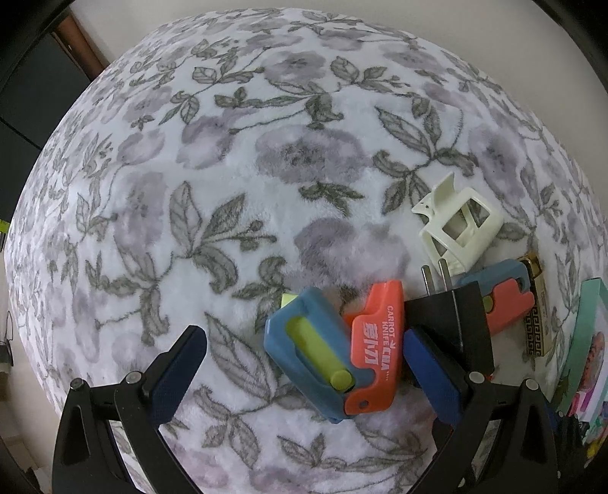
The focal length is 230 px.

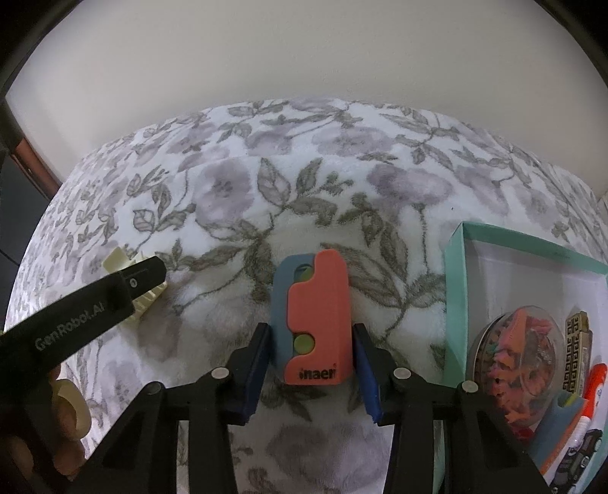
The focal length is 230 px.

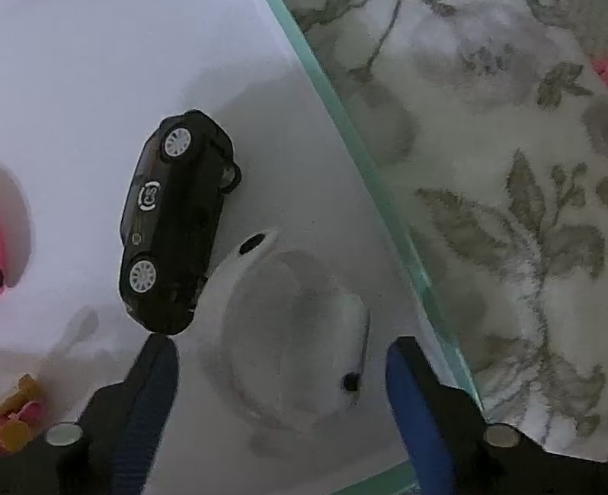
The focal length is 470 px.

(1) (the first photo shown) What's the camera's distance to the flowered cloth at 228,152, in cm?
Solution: Approximately 14.8 cm.
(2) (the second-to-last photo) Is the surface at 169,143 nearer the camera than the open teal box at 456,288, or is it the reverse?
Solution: The open teal box at 456,288.
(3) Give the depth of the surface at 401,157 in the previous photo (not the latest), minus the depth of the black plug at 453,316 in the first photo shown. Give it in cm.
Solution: 9.7 cm.
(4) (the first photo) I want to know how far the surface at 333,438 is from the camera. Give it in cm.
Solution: Approximately 11.1 cm.
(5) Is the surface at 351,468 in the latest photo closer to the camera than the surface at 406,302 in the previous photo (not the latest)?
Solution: No.
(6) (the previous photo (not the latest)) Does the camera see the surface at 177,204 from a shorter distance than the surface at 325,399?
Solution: No.
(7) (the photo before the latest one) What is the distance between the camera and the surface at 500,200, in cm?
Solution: Approximately 15.0 cm.
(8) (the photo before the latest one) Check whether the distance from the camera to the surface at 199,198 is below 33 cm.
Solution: Yes.
